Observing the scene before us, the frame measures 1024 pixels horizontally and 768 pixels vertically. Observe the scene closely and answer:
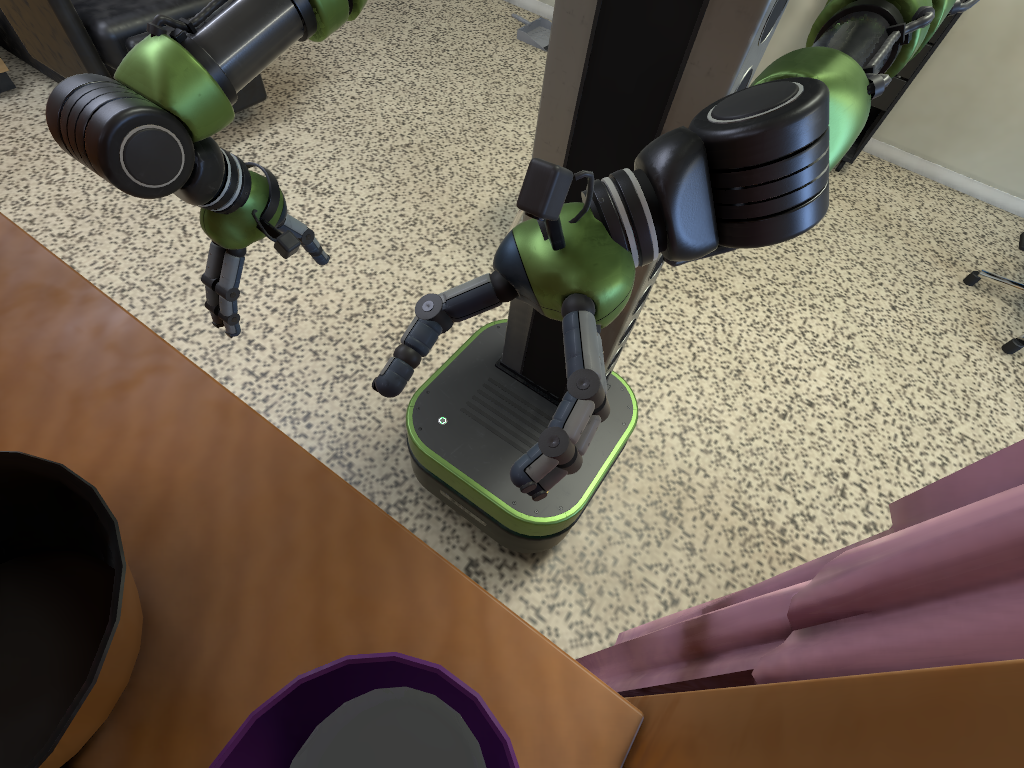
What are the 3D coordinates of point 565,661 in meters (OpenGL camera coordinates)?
(0.023, -0.122, -0.220)

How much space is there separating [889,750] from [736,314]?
6.266ft

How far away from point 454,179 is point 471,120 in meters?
0.460

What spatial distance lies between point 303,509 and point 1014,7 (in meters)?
3.120

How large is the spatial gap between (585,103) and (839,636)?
689 mm

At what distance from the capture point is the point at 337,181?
1993mm

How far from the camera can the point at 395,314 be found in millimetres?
1653

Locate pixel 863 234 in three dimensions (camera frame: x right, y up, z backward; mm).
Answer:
(1520, 647, -2170)

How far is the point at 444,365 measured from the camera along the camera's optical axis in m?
1.251

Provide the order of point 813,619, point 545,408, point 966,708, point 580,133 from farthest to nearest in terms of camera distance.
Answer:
point 545,408
point 580,133
point 813,619
point 966,708

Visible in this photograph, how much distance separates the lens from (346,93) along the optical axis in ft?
7.708

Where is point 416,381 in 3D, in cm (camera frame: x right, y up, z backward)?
(-28.9, 0.8, -151.9)

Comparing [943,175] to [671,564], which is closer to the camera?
[671,564]

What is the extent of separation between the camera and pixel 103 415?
0.853ft

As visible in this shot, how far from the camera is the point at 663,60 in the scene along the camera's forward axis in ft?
1.946

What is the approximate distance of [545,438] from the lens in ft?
0.838

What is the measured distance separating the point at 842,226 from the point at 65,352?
263.3cm

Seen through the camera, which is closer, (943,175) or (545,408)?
(545,408)

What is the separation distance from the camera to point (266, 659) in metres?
0.209

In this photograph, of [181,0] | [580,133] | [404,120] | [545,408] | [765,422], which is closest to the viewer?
[580,133]

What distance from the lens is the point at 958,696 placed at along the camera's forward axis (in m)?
0.085

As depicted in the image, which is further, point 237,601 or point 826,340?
point 826,340

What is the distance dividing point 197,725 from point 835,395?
1893mm
